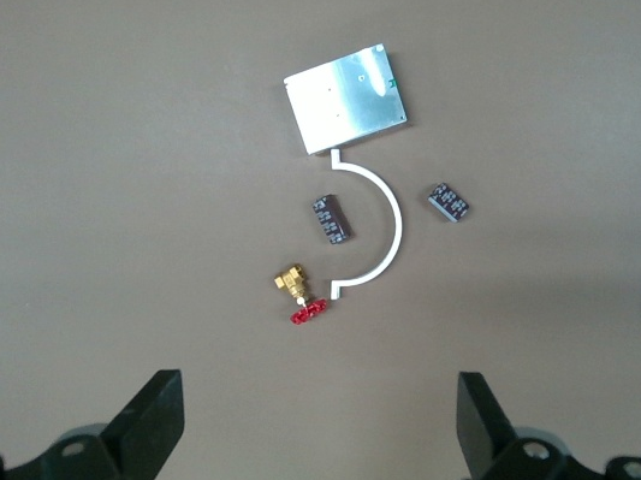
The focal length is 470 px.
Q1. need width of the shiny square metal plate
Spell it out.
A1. Thirteen centimetres

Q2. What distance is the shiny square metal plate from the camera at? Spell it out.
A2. Fifty-seven centimetres

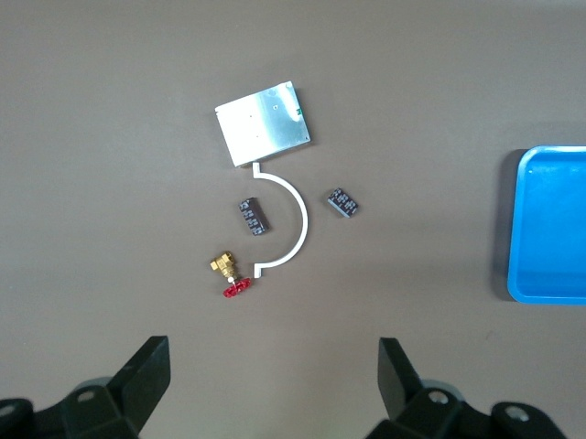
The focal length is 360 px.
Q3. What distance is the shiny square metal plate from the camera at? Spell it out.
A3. Fifty-seven centimetres

